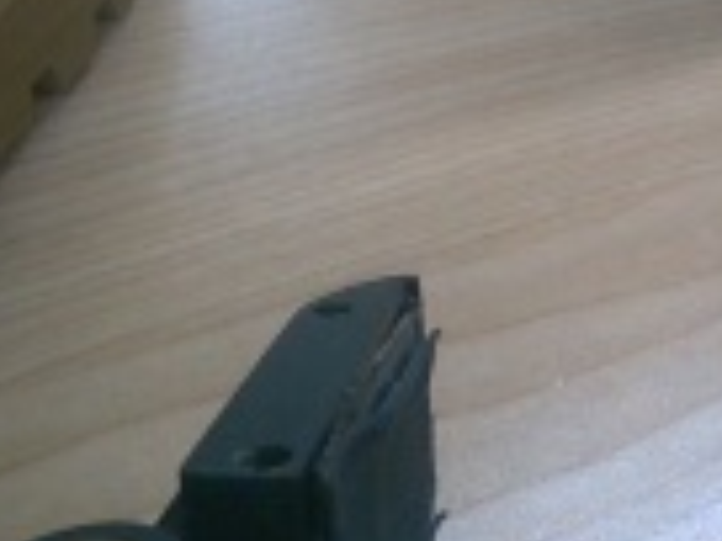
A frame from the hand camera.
- how far away is the spot at (607, 29) from the camera in this shot
Options: 56.4 centimeters | 13.1 centimeters | 21.3 centimeters | 34.7 centimeters
- 21.3 centimeters
- How far off is the spot at (469, 379) from whoever took this picture?
Options: 8.7 centimeters | 16.7 centimeters
- 16.7 centimeters
- Depth to the spot at (13, 395), please.
Options: 3.7 centimeters | 16.9 centimeters | 1.8 centimeters | 7.9 centimeters
- 16.9 centimeters
- Between the spot at (315, 76) and the spot at (13, 395), how far is it?
Options: 7.4 centimeters | 3.9 centimeters
- 7.4 centimeters
- From this vantage point, how far off is the spot at (172, 7)?
Options: 183.7 centimeters | 21.7 centimeters | 44.2 centimeters | 90.1 centimeters
- 21.7 centimeters
- depth of the spot at (570, 114)
Options: 30.5 centimeters | 20.0 centimeters
- 20.0 centimeters
